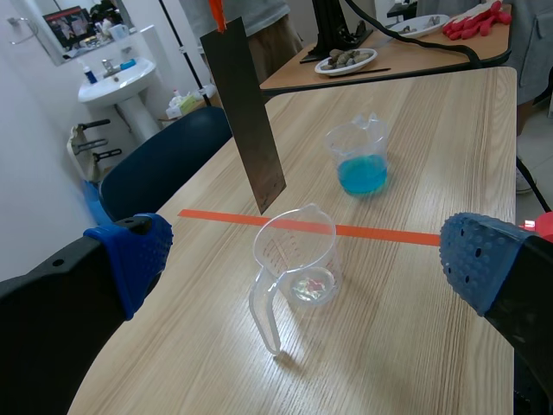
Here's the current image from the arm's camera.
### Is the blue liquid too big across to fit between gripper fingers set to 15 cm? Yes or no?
No

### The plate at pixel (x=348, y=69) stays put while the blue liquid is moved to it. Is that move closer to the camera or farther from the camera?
farther

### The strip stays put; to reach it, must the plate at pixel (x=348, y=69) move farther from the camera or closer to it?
closer

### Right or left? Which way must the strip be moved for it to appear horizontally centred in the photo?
left

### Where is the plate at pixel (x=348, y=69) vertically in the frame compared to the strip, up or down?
up

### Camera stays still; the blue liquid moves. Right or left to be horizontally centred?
left

